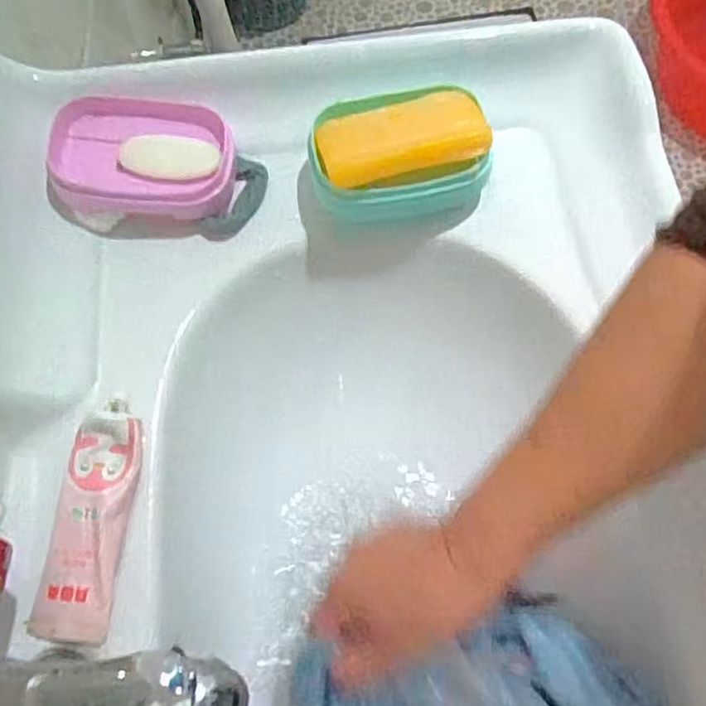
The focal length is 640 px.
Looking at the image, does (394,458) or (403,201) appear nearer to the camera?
(403,201)

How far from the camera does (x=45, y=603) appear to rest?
1.130 ft

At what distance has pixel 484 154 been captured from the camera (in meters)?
0.403

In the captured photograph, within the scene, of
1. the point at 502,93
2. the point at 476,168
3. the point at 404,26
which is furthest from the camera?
the point at 404,26

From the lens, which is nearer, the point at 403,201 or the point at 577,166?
the point at 403,201

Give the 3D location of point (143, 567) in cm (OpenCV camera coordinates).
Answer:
(-14.2, 14.6, 43.4)

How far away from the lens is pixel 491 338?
476 mm

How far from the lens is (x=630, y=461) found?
286 millimetres

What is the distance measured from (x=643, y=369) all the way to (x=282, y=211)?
0.269 meters

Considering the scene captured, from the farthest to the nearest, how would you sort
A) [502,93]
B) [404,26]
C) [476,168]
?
[404,26] > [502,93] > [476,168]

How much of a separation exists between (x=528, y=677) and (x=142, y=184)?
14.51 inches

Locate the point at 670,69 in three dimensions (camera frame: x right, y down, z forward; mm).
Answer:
(673, -601, 1348)

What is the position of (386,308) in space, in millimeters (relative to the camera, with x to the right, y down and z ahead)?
(25, -33, 474)

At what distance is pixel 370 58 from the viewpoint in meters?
0.455

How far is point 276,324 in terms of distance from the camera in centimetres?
47.0

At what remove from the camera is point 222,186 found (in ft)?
1.428

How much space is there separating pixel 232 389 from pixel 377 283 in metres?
0.133

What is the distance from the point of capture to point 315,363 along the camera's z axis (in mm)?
482

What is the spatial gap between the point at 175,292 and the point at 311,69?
186mm

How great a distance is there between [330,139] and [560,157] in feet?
0.590

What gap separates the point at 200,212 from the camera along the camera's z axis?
43.1 cm

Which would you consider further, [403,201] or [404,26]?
[404,26]

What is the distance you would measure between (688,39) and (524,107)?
1.139 m
